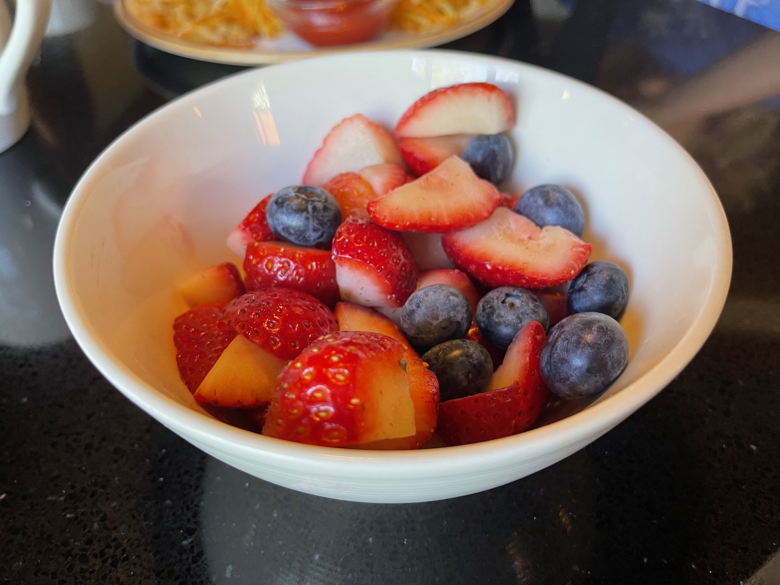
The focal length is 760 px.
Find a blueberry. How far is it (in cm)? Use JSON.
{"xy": [583, 355], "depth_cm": 15.1}
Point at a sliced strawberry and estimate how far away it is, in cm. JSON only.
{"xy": [344, 393], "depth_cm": 13.9}
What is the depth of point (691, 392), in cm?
19.5
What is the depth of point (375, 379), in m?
0.142
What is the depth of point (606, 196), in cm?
19.8
